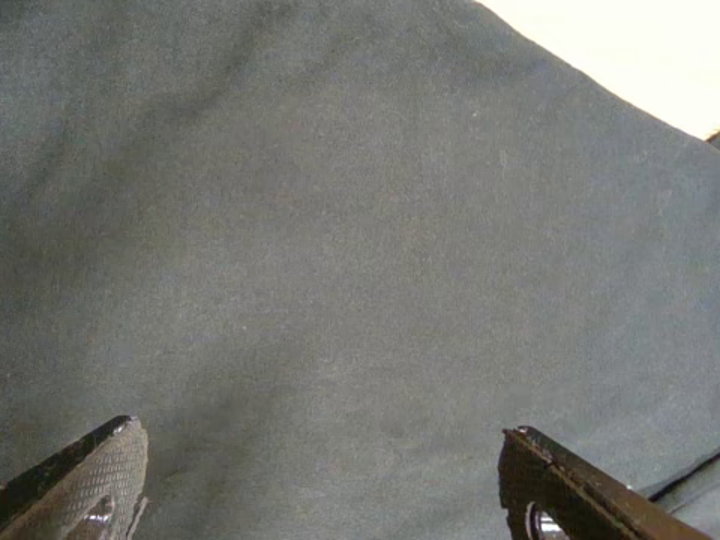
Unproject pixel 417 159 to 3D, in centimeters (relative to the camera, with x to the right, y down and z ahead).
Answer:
(2.7, -5.1, 23.0)

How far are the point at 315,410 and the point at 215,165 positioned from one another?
10.4 centimetres

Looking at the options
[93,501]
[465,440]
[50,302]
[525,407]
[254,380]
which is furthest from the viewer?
[525,407]

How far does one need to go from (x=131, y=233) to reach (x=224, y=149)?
0.155 ft

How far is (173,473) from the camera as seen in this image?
167mm

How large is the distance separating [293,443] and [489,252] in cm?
13.3

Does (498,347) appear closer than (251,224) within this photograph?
No

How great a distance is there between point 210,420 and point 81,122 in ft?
0.37

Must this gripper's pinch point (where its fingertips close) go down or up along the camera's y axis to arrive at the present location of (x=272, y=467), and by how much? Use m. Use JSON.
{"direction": "down", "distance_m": 0.042}

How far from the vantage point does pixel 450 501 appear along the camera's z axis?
226 millimetres

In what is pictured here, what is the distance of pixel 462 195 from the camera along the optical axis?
24.3 cm

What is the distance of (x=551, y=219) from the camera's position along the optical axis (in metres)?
0.27

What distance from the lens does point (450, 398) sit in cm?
23.0

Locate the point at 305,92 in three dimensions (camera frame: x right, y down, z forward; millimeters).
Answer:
(-23, -75, 204)

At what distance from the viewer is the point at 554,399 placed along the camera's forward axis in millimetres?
265

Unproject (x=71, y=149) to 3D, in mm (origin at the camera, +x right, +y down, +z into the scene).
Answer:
(-97, -41, 157)

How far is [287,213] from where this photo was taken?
195 mm

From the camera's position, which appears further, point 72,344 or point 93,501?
point 72,344

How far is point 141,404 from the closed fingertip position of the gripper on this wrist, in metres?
0.10

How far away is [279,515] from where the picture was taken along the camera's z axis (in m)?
0.18

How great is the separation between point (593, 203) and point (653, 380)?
116 millimetres

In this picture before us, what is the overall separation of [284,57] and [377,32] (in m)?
0.05

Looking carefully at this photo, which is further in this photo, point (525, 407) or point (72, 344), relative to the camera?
point (525, 407)

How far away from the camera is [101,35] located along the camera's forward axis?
164mm

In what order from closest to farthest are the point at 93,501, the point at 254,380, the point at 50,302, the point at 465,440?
1. the point at 93,501
2. the point at 50,302
3. the point at 254,380
4. the point at 465,440

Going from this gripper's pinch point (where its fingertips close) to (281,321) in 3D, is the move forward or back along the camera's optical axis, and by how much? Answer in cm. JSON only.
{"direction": "forward", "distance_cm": 9.6}

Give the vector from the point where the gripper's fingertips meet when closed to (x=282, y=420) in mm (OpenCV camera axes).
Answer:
(-23, 25, 93)
